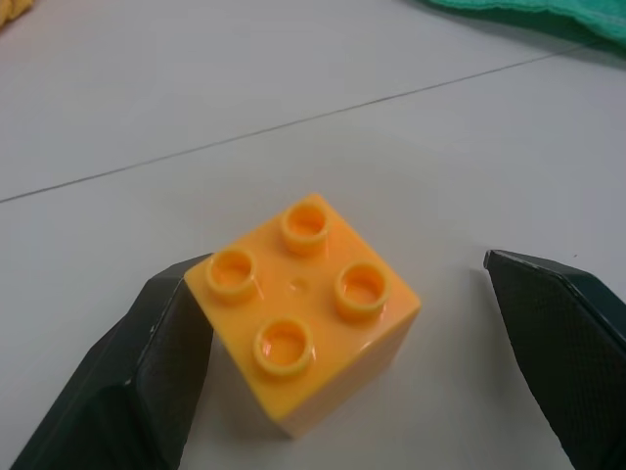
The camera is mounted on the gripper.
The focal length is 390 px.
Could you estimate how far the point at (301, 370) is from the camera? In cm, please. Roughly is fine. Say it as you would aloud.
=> seven centimetres
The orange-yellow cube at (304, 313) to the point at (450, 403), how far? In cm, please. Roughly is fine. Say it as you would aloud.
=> four centimetres
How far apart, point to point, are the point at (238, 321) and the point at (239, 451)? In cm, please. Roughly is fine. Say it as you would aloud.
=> four centimetres
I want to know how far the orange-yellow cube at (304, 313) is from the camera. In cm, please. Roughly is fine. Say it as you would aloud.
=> seven centimetres
